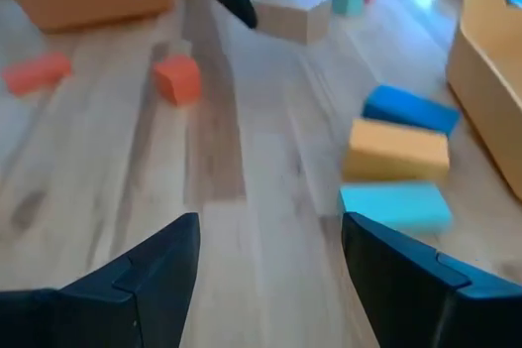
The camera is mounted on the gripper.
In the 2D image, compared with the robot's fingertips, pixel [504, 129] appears higher.
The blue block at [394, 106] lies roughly 170 mm from the fingertips.
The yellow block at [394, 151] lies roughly 130 mm from the fingertips.
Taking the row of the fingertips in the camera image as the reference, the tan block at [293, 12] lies above it.
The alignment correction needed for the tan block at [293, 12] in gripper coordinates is 28 mm right and 83 mm up.
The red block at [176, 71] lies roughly 206 mm from the fingertips.
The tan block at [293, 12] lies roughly 203 mm from the fingertips.
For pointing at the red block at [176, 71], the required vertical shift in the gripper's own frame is up.
